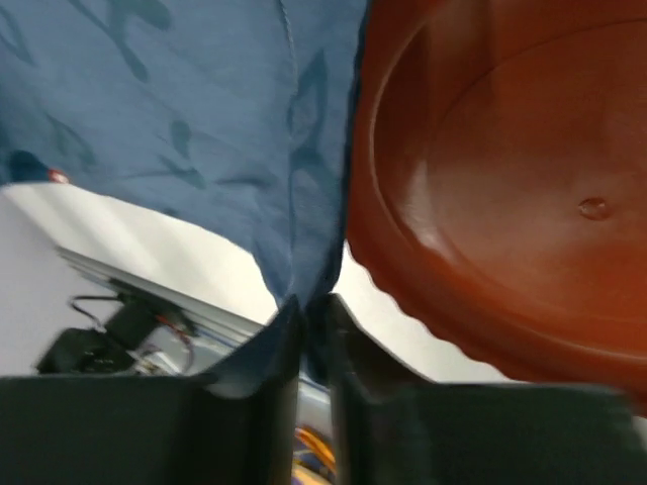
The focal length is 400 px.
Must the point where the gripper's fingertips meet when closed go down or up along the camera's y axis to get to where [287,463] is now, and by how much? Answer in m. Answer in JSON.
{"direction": "down", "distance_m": 0.032}

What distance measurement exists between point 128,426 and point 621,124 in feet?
0.391

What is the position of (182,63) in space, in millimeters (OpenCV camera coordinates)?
(-58, -76, 163)

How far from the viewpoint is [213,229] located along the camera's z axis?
268 mm

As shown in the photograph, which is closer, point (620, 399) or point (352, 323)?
point (620, 399)

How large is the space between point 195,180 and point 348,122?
0.139m

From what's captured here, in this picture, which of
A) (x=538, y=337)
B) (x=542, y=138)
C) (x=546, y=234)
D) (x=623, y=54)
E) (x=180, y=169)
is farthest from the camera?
(x=180, y=169)

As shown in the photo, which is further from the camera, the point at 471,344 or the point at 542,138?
the point at 471,344

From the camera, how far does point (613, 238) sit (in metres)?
0.120

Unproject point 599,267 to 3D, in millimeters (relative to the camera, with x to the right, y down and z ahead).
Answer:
(92, 7, 130)

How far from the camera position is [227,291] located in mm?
364

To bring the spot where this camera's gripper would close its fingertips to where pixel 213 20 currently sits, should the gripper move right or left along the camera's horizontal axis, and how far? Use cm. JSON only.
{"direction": "left", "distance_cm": 3.5}

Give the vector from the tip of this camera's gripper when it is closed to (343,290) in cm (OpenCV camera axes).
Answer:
(1.6, 0.7, 9.5)

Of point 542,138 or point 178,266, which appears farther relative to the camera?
point 178,266

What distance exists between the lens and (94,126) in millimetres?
255

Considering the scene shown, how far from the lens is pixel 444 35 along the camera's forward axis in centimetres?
10.4

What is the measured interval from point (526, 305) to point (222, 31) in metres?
0.158

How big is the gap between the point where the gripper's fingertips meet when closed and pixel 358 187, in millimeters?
48

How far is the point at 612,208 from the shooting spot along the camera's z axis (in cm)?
11.3

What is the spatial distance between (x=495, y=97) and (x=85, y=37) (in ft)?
0.620

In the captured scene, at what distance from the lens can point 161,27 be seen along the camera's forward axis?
0.154 metres

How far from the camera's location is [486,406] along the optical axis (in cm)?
3.3

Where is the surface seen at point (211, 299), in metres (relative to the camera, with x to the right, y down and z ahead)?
(-0.116, 0.056, 0.413)

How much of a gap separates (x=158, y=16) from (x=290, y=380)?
0.473ft

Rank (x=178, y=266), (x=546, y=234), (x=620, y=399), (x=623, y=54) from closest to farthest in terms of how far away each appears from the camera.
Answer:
(x=620, y=399) < (x=623, y=54) < (x=546, y=234) < (x=178, y=266)

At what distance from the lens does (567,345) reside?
0.537 feet

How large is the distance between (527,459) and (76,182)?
0.412 meters
